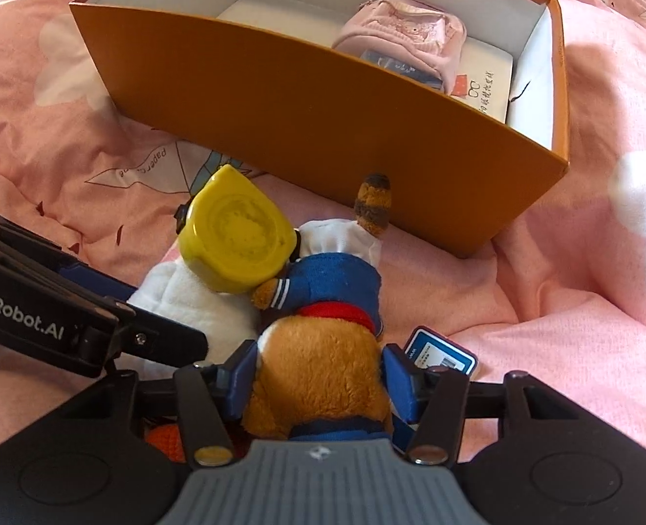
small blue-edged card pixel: (441, 356)
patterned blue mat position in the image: Not visible.
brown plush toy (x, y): (319, 374)
